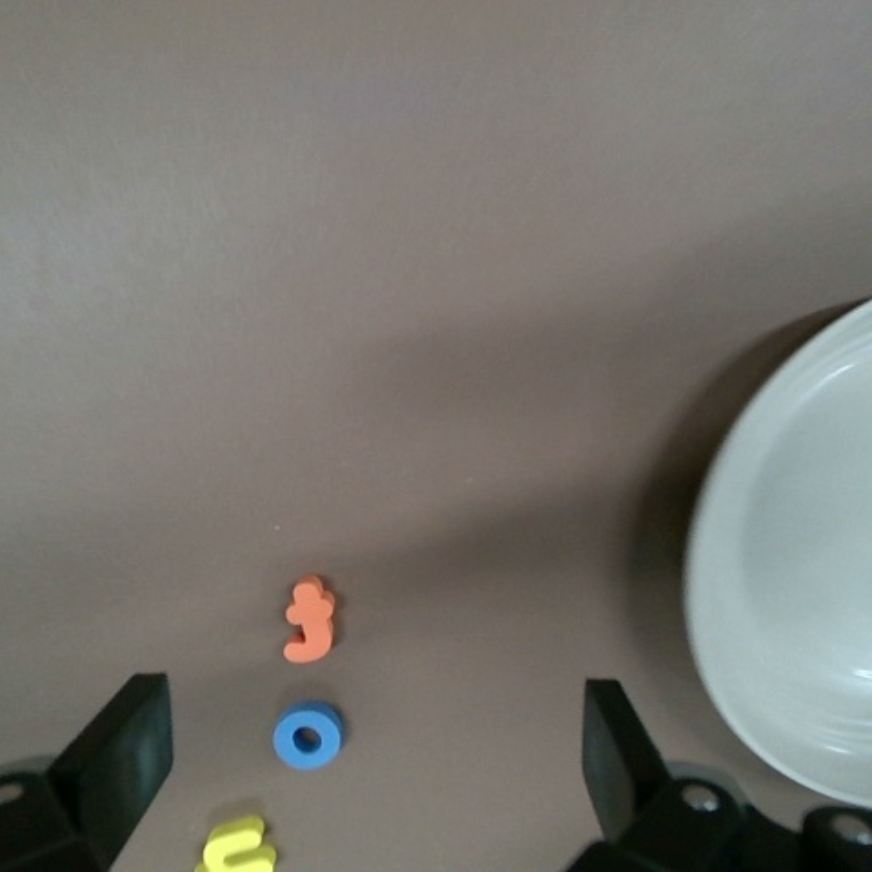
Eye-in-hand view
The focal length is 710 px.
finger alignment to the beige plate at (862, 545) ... 0.17 metres to the right / 0.01 metres up
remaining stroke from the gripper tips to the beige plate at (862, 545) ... 0.09 metres
